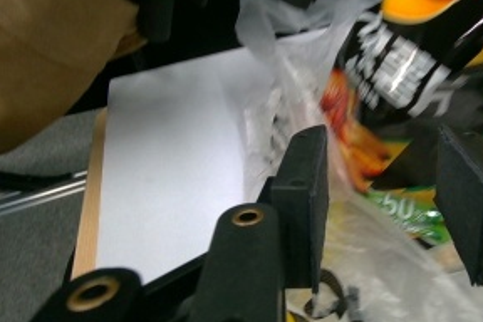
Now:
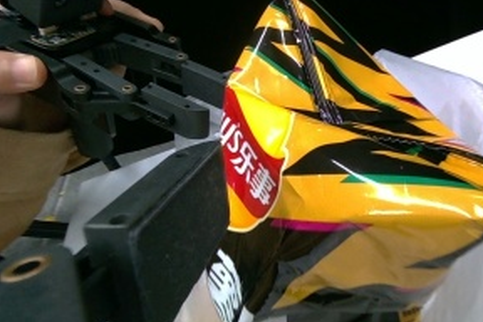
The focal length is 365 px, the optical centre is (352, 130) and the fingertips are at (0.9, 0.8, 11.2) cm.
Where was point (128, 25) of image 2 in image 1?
out of view
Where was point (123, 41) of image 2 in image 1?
out of view
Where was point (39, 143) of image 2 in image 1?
[118, 8]
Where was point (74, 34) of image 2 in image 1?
out of view
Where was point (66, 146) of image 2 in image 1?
[131, 23]
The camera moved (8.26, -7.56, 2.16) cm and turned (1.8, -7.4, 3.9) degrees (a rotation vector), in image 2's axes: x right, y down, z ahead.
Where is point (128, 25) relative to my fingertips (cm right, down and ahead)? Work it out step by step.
Match in image 1: out of view, so can't triangulate
Depth by eye ≈ 22.9 cm
Right of the camera = (x − centre x) × depth ÷ focal length = (128 − 352) × 22.9 ÷ 365 = -14.1 cm
Down from the camera = (y − centre y) × depth ÷ focal length = (25 − 130) × 22.9 ÷ 365 = -6.6 cm
Offset = (right, down, depth) − fingertips = (-14.1, -6.6, 22.9) − (0.9, 0.8, 11.2) = (-15.0, -7.4, 11.7) cm
Is that point where the fingertips would close? no
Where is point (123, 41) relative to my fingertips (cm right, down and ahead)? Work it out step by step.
Match in image 1: out of view, so can't triangulate
Depth by eye ≈ 21.9 cm
Right of the camera ≈ -13.9 cm
Down from the camera ≈ -5.4 cm
Offset = (right, down, depth) − fingertips = (-13.9, -5.4, 21.9) − (0.9, 0.8, 11.2) = (-14.8, -6.2, 10.7) cm
Is that point where the fingertips would close? no
